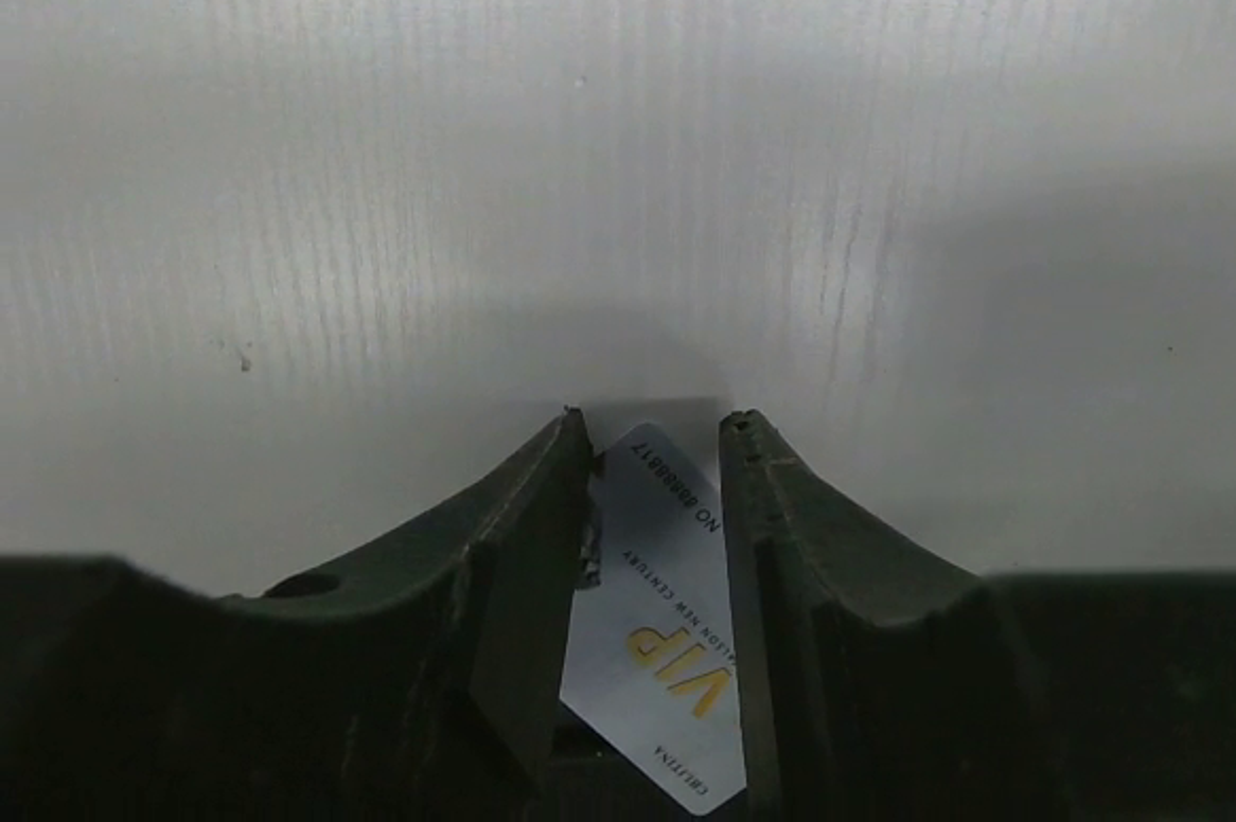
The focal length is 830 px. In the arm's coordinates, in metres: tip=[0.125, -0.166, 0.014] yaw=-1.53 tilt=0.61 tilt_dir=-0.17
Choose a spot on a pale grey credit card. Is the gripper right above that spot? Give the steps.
Pale grey credit card: pixel (658, 632)
Where the gripper would land: (646, 420)
Gap right in the image ≈ 0.002 m
Gap up in the image ≈ -0.047 m
Image right, in the arm's axes = (cos(yaw), sin(yaw)) = (cos(-1.53), sin(-1.53)) = (0.041, -0.999)
Image up, in the arm's axes = (-sin(yaw), cos(yaw)) = (0.999, 0.041)
Move = gap right · image right + gap up · image up = 0.002 · (0.041, -0.999) + (-0.047) · (0.999, 0.041) = (-0.047, -0.004) m
Goal = tip + move = (0.125, -0.166) + (-0.047, -0.004) = (0.078, -0.170) m
Length of the move = √((-0.047)² + (-0.004)²) = 0.047 m
Lined up (within 0.02 m)? 0.047 ≥ 0.02, so no
